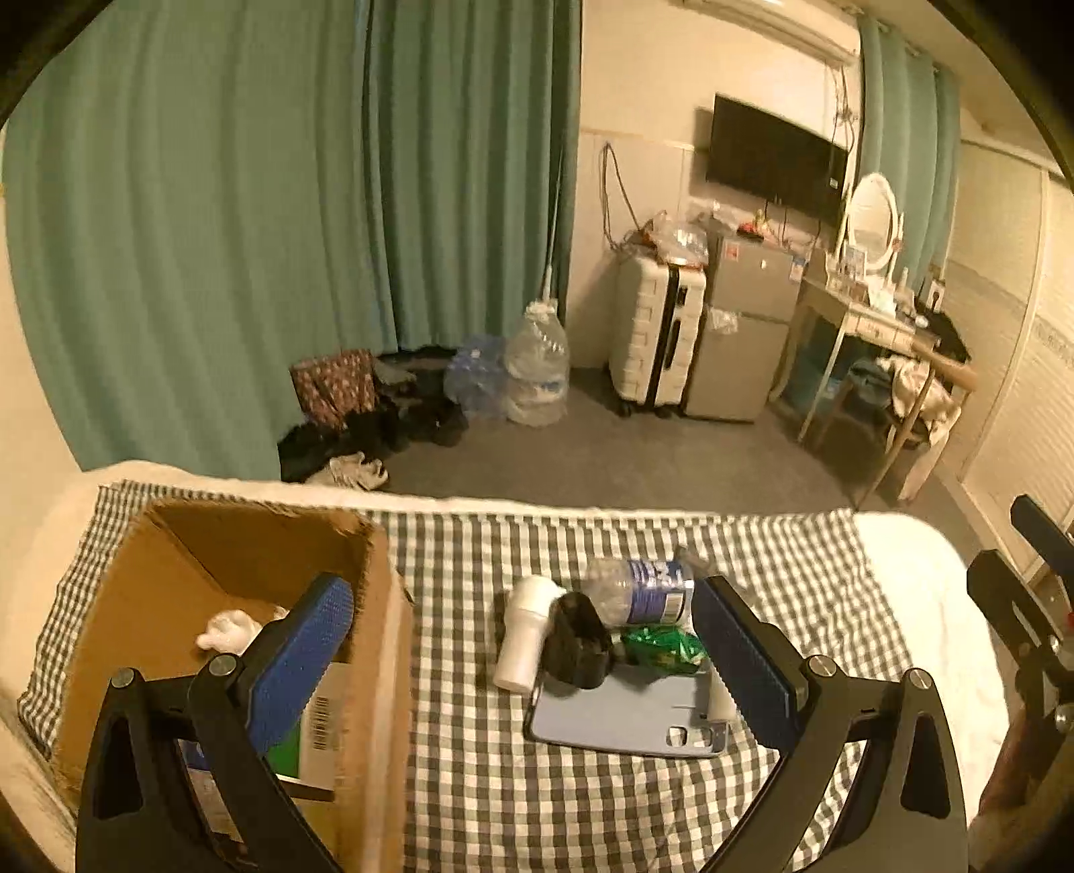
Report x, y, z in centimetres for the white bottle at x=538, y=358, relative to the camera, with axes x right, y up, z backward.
(6.2, 34.1, -136.8)
